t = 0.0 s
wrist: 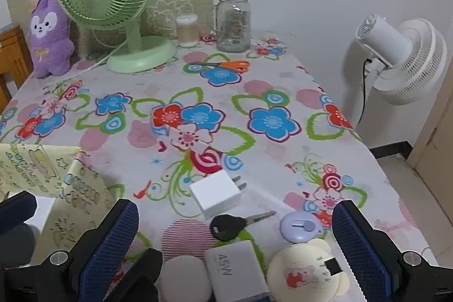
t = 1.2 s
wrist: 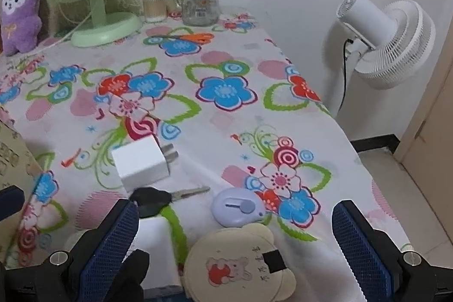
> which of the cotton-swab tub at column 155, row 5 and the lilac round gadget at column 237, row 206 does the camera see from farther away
The cotton-swab tub.
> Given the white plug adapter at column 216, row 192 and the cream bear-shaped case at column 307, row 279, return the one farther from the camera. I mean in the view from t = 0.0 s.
The white plug adapter.
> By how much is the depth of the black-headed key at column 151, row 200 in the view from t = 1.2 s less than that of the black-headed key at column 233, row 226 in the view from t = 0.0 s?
4.9cm.
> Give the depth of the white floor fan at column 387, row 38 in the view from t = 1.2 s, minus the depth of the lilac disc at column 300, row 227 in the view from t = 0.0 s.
32.1cm.
